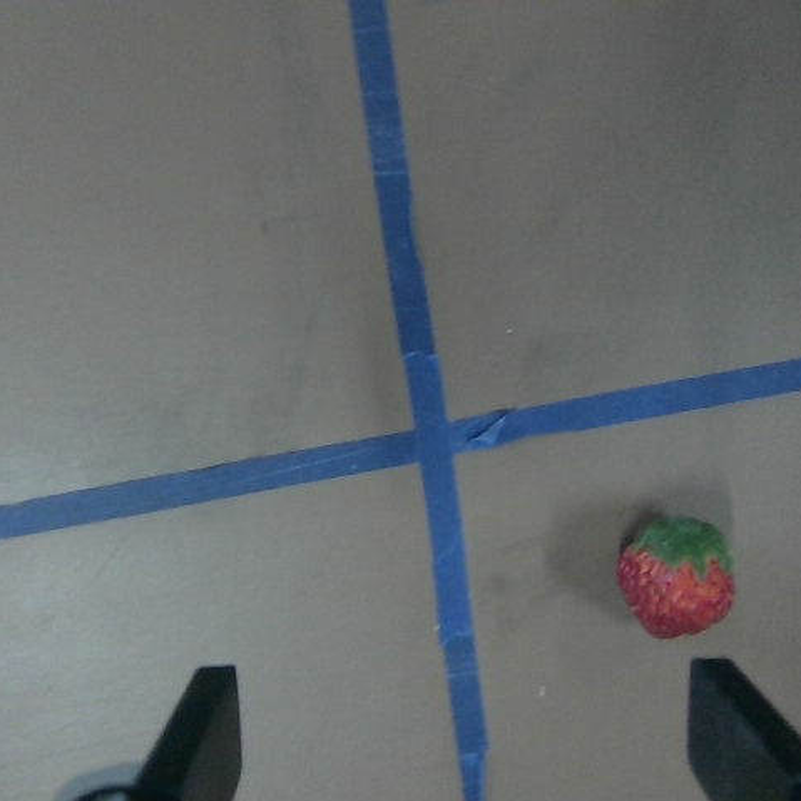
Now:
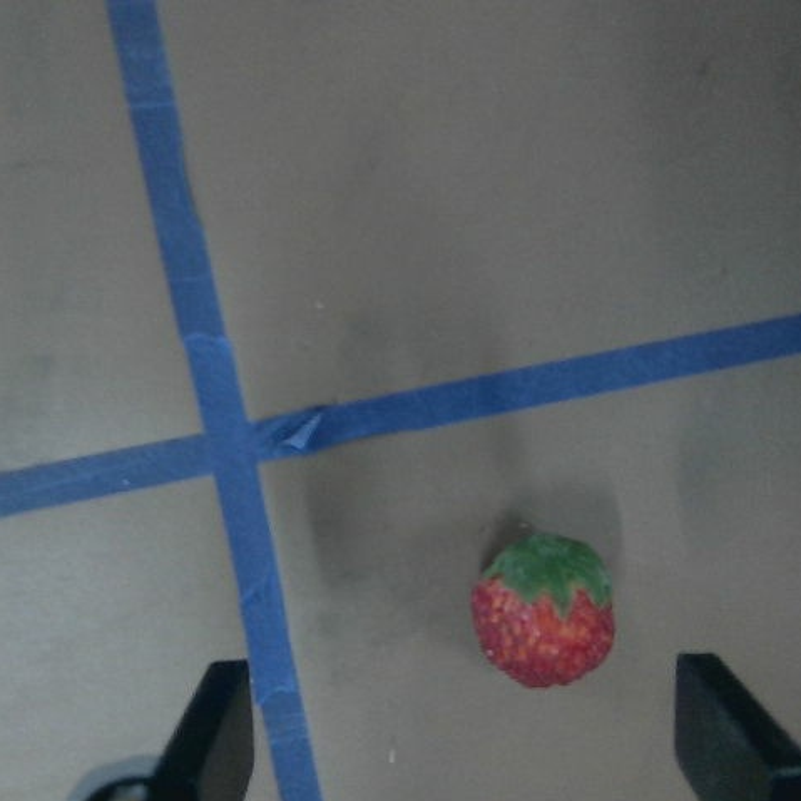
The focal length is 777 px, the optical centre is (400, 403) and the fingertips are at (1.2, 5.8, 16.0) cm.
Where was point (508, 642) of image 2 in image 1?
[655, 599]
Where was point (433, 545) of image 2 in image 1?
[585, 524]
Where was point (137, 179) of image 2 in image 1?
[376, 230]
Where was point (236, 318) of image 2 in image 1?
[444, 340]
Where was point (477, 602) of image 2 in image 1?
[625, 568]
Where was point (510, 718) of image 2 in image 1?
[639, 662]
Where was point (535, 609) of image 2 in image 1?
[679, 573]
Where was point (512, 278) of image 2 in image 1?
[658, 311]
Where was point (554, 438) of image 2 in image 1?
[684, 440]
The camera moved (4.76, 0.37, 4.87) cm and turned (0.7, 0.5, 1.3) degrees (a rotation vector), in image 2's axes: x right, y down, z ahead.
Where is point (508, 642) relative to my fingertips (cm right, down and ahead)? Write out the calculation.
Same point in image 1: (655, 599)
Lens distortion: small
Without the rotation = (655, 599) rotated by (-0.7, -0.5, -1.3) degrees = (653, 603)
Parallax in x = 653 − 508 = 145 px
Pixels from centre = 653 − 400 = 253 px
Depth = (focal length × move right − pixels from centre × move ahead) ÷ parallax = (777 × 4.76 − 253 × 4.87) ÷ 145 = (3698.52 − 1232.11) ÷ 145 = 2466.41 ÷ 145 = 17.0 cm
Right of the camera = (x − centre x) × depth ÷ focal length = (508 − 400) × 17.0 ÷ 777 = 2.4 cm
Down from the camera = (y − centre y) × depth ÷ focal length = (642 − 403) × 17.0 ÷ 777 = 5.2 cm
Offset = (right, down, depth) − fingertips = (2.4, 5.2, 17.0) − (1.2, 5.8, 16.0) = (1.2, -0.6, 1.0) cm
Between the fingers? maybe
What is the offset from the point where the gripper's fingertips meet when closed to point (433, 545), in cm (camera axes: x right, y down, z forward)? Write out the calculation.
Same point in image 1: (585, 524)
Lens distortion: small
Without the rotation = (585, 524) rotated by (-0.7, -0.5, -1.3) degrees = (581, 529)
Parallax in x = 581 − 433 = 148 px
Pixels from centre = 581 − 400 = 181 px
Depth = (focal length × move right − pixels from centre × move ahead) ÷ parallax = (777 × 4.76 − 181 × 4.87) ÷ 148 = (3698.52 − 881.47) ÷ 148 = 2817.05 ÷ 148 = 19.0 cm
Right of the camera = (x − centre x) × depth ÷ focal length = (433 − 400) × 19.0 ÷ 777 = 0.8 cm
Down from the camera = (y − centre y) × depth ÷ focal length = (545 − 403) × 19.0 ÷ 777 = 3.5 cm
Offset = (right, down, depth) − fingertips = (0.8, 3.5, 19.0) − (1.2, 5.8, 16.0) = (-0.4, -2.3, 3.0) cm
Between the fingers? no
